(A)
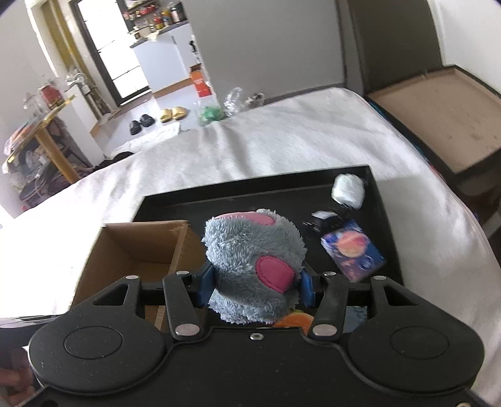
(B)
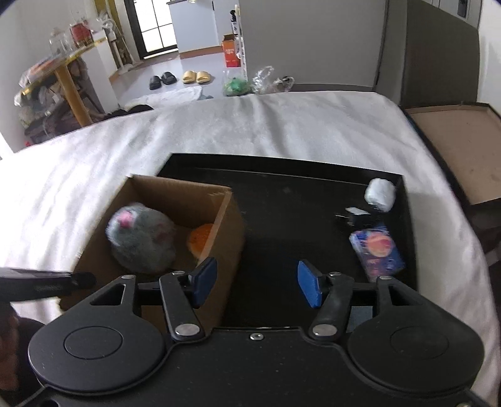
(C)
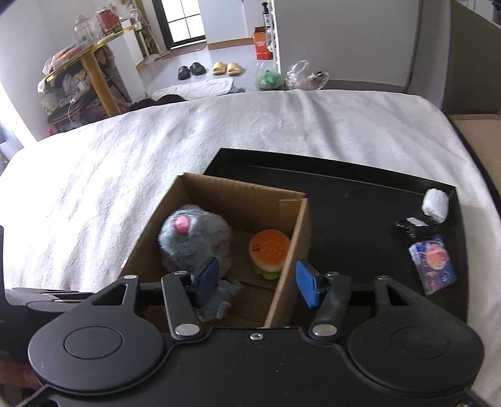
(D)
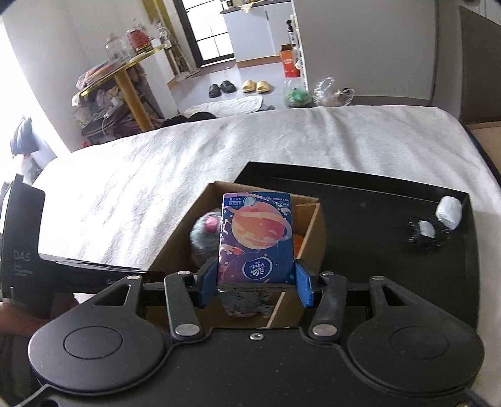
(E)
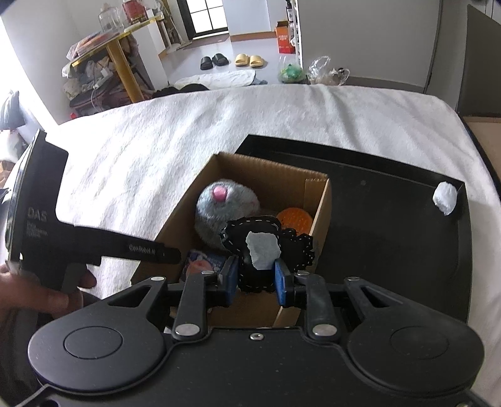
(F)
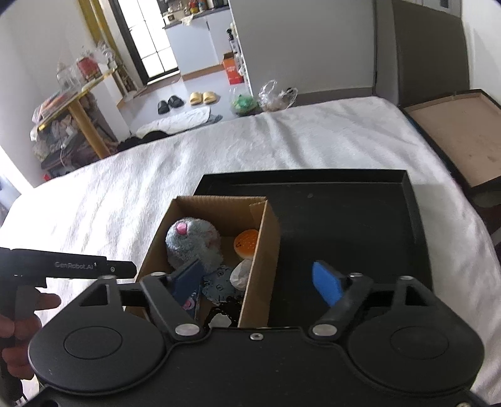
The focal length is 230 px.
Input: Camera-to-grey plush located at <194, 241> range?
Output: The grey plush located at <194, 241> sits about 28.5 cm away.
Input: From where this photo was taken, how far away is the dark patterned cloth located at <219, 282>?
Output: 29.9 cm or so.
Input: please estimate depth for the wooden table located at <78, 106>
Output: Roughly 83.4 cm.
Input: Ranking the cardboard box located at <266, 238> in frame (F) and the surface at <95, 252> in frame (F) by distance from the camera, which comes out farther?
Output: the surface at <95, 252> in frame (F)
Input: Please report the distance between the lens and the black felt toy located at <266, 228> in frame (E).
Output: That's 13.4 cm.
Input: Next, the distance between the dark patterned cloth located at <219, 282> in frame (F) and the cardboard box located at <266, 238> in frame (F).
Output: About 9.2 cm apart.
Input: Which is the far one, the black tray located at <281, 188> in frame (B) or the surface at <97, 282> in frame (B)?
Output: The black tray located at <281, 188> in frame (B) is more distant.
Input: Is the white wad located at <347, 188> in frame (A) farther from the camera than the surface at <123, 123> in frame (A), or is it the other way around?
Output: The surface at <123, 123> in frame (A).
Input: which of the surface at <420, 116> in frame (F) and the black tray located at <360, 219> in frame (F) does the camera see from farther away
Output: That would be the surface at <420, 116> in frame (F).
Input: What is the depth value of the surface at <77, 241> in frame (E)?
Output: It's about 11.7 cm away.
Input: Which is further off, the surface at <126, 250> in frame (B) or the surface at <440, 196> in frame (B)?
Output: The surface at <440, 196> in frame (B) is the farther one.
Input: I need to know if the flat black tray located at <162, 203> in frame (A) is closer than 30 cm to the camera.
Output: Nope
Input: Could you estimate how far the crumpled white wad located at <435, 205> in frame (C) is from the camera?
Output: 25.7 cm from the camera.
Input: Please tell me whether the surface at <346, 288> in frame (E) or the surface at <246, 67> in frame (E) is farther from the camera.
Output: The surface at <246, 67> in frame (E).
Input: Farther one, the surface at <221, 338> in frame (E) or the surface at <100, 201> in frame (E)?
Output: My answer is the surface at <100, 201> in frame (E).
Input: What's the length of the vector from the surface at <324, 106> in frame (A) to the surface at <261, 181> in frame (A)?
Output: The distance is about 27.7 cm.
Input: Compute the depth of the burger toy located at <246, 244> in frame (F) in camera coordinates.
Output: It's roughly 32.0 cm from the lens.
